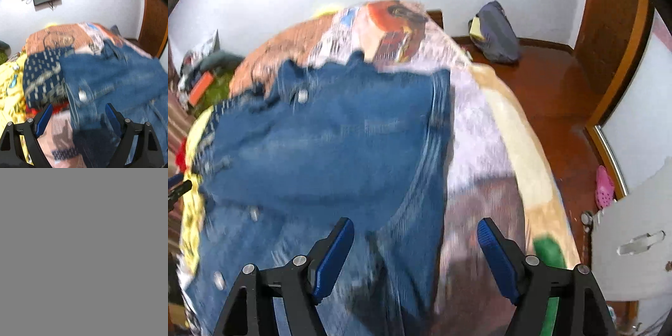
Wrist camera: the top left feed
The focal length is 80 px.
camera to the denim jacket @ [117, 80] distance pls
That's 0.221m.
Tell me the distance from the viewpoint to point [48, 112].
It's roughly 0.090m from the lens.
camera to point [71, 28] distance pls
Close to 0.522m.
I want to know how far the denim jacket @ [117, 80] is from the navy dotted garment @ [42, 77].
Straight line: 0.213m.
